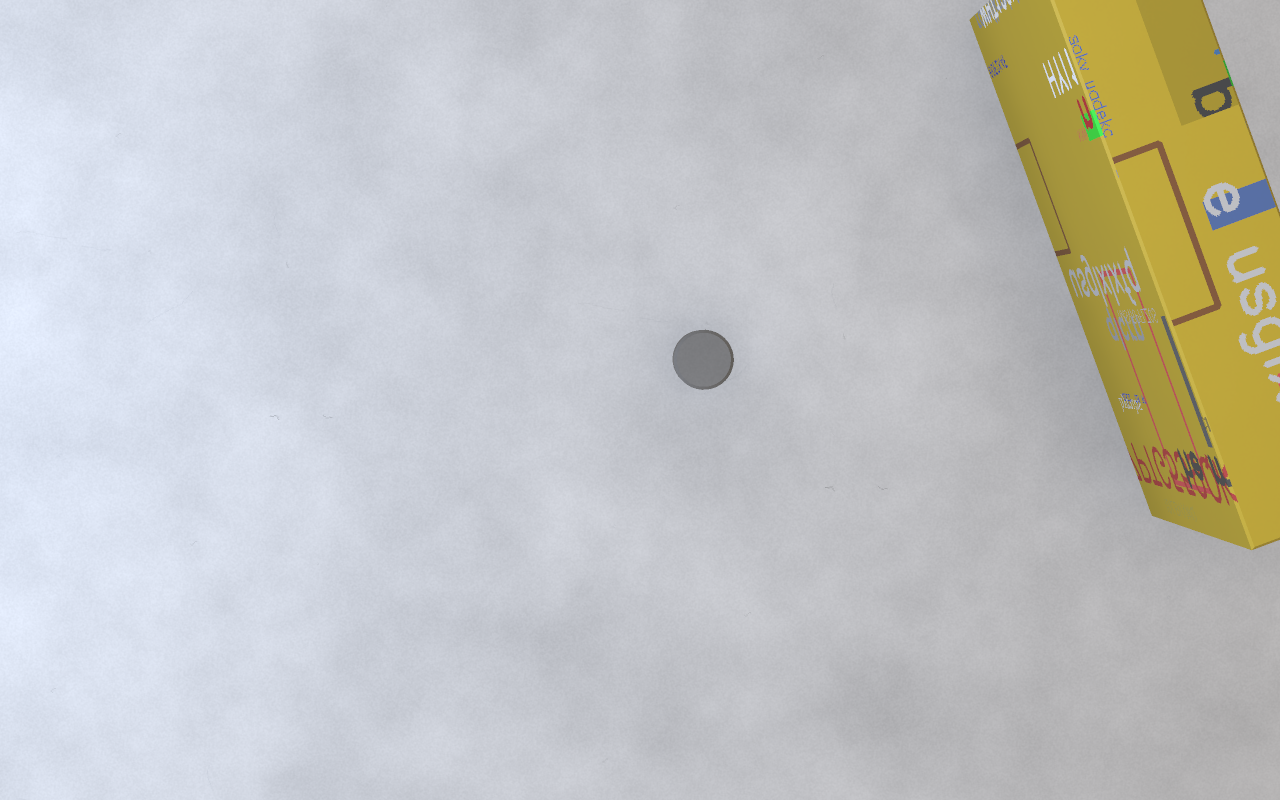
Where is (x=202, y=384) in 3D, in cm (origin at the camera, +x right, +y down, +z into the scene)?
(-14.6, -0.5, 58.7)

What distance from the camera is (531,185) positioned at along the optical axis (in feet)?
1.919

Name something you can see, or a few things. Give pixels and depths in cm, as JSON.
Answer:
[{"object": "cylinder", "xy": [703, 359], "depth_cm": 56.1}]

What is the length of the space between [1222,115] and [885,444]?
15.9 centimetres

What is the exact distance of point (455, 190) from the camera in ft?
1.919

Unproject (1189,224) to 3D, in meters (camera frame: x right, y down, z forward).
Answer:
(0.152, -0.049, 0.487)

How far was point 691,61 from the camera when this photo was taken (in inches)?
22.97

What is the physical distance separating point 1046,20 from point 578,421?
199mm

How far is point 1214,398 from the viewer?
19.24 inches

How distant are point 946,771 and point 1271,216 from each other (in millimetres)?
217

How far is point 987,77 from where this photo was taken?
0.583 m

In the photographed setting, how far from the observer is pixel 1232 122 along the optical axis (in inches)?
19.14

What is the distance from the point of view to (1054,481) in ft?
1.929

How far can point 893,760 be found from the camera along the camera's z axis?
1.940 feet

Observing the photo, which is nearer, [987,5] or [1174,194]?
[1174,194]

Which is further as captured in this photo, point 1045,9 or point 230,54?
point 230,54

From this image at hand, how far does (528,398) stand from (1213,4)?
0.262 m

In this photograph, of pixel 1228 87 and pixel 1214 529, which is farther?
pixel 1214 529
